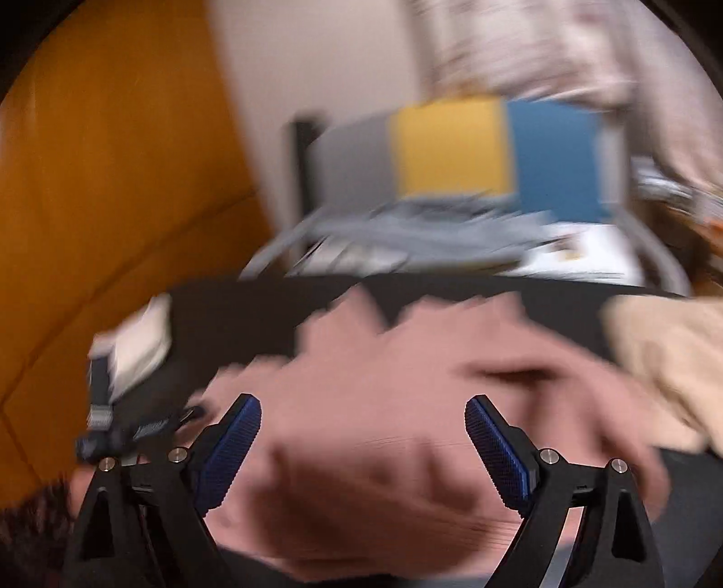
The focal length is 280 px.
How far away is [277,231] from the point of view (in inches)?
62.87

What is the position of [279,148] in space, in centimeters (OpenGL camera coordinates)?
(-46.2, 84.1, -140.1)

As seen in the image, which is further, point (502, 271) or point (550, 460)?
point (502, 271)

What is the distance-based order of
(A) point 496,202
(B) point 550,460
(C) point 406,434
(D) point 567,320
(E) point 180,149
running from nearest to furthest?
(B) point 550,460, (C) point 406,434, (D) point 567,320, (A) point 496,202, (E) point 180,149

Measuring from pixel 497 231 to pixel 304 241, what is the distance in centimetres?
67.1

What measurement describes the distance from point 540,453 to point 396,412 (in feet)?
0.725

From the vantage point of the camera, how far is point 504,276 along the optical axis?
1.525 ft

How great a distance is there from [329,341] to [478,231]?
2.006ft

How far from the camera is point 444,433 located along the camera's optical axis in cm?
23.8

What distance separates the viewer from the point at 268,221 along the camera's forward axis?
151.7 cm

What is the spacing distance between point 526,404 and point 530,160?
86.4 centimetres

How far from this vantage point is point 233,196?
128.0 cm

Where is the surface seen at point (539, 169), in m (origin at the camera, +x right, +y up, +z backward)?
(0.599, 0.438, -0.742)

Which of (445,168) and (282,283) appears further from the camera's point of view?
(445,168)

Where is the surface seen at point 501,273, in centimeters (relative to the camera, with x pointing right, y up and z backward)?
(26.0, 4.3, -47.6)

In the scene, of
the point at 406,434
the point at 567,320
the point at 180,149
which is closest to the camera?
the point at 406,434

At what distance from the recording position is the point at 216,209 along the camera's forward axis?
118.8 cm

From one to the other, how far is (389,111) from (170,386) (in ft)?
4.282

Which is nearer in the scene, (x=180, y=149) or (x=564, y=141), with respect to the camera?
(x=564, y=141)

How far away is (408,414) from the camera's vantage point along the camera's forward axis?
0.268 metres

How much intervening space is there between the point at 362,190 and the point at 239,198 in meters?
0.685

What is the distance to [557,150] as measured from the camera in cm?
68.6

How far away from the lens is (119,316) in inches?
30.04
